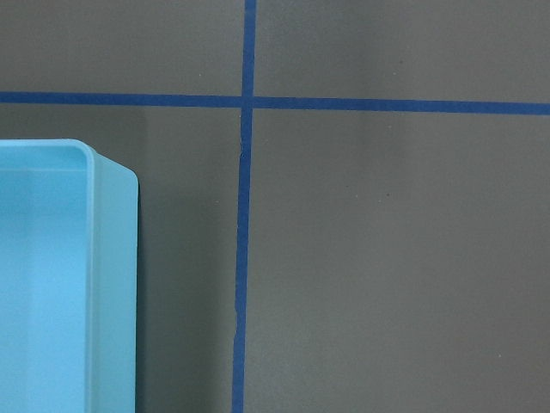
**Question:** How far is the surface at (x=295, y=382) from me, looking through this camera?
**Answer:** 36.0 centimeters

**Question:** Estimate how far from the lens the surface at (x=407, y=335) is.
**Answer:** 35.9 centimeters

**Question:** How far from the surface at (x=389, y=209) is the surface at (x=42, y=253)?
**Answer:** 31.7 centimeters

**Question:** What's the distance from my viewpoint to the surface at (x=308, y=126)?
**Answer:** 36.1 centimeters

